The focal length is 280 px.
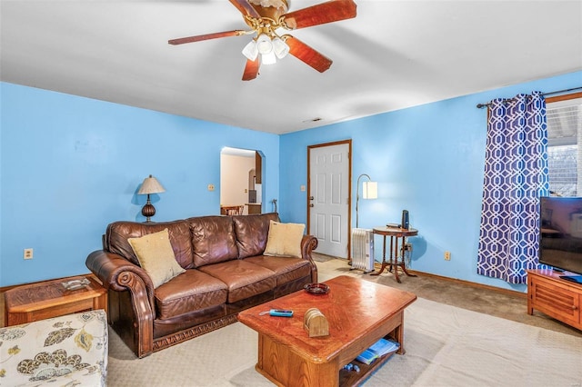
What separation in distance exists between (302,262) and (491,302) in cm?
210

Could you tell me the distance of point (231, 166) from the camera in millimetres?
9648

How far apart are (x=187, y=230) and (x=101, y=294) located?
1009 mm

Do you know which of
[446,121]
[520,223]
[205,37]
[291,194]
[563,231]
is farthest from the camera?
[291,194]

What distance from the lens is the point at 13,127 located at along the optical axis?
3295mm

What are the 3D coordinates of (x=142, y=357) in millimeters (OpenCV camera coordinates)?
(-1062, 1173, 1995)

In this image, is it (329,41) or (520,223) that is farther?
(520,223)

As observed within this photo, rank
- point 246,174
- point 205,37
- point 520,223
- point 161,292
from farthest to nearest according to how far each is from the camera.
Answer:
1. point 246,174
2. point 520,223
3. point 161,292
4. point 205,37

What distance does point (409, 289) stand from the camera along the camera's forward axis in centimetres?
344

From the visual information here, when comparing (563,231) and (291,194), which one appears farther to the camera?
(291,194)

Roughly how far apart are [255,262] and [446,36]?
2700 mm

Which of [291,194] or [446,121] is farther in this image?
[291,194]

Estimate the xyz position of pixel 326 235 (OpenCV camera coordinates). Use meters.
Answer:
(0.68, 0.80, 5.26)

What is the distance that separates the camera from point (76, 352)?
1385mm

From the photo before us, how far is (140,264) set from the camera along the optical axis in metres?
2.33

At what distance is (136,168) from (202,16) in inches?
114

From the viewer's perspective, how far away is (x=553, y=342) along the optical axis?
223 centimetres

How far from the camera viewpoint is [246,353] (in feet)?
6.83

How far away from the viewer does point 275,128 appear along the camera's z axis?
552cm

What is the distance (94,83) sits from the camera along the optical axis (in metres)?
3.22

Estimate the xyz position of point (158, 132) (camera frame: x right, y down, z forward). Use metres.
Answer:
(-2.08, -0.97, 4.40)

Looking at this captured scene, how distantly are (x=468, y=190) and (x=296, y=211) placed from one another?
124 inches

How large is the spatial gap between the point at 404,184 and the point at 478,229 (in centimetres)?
112
